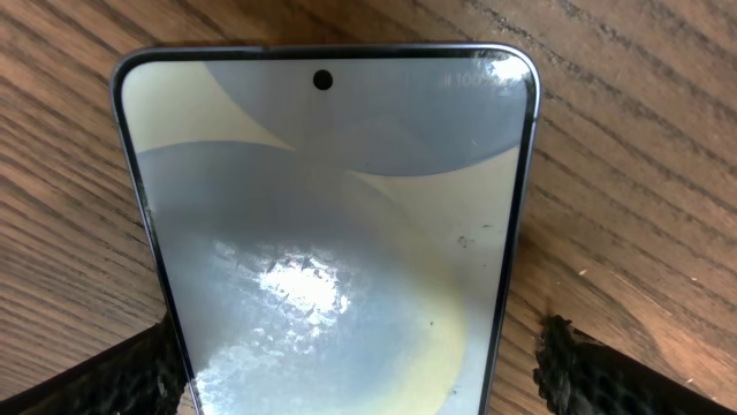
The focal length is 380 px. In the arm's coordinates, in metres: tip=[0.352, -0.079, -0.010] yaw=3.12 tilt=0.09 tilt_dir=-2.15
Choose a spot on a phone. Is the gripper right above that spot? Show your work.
Phone: pixel (328, 159)
Spot straight below the gripper: (365, 340)
Error right in the picture ≈ -0.008 m
Error up in the picture ≈ 0.048 m
Picture right, in the arm's axes = (cos(yaw), sin(yaw)) = (cos(3.12), sin(3.12)) = (-1.000, 0.022)
Picture up, in the arm's axes = (-sin(yaw), cos(yaw)) = (-0.022, -1.000)
Move = error right · picture right + error up · picture up = -0.008 · (-1.000, 0.022) + 0.048 · (-0.022, -1.000) = (0.007, -0.048) m
Target = tip + move = (0.352, -0.079) + (0.007, -0.048) = (0.359, -0.127) m
Distance to move = √(0.007² + (-0.048)²) = 0.049 m
Lined up (within 0.02 m)? 0.049 ≥ 0.02, so no
